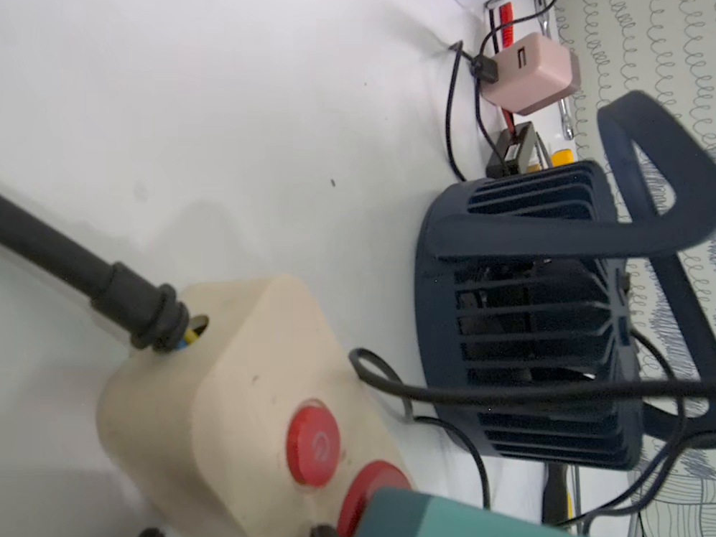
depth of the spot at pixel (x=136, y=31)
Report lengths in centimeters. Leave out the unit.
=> 10.6
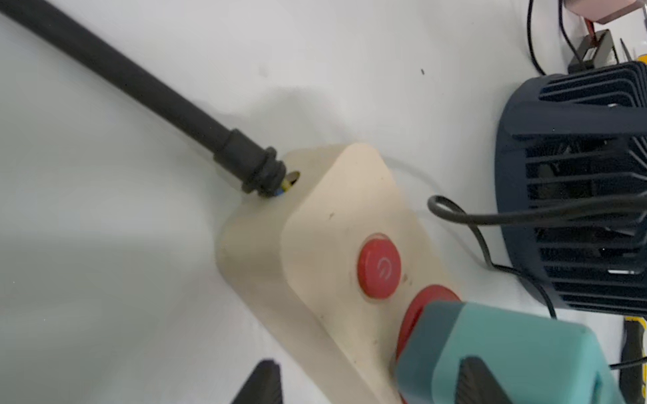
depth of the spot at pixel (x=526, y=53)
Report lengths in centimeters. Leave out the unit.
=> 26.6
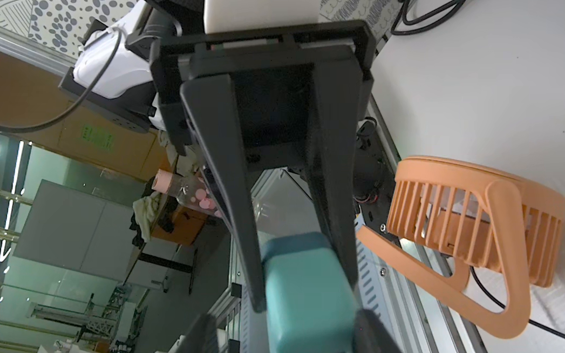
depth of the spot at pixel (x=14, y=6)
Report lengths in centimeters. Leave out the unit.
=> 65.2
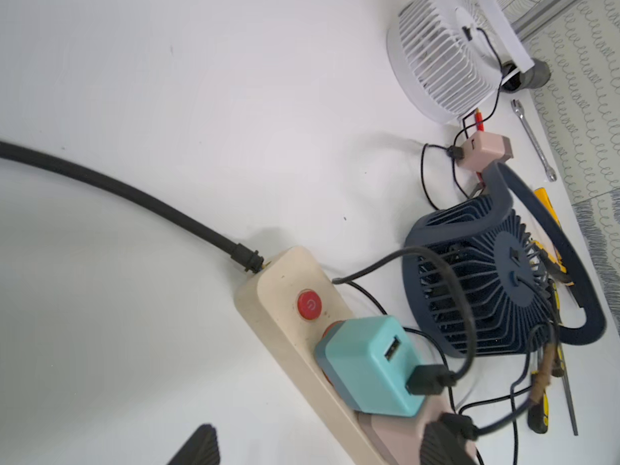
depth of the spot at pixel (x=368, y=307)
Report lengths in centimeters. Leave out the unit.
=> 25.7
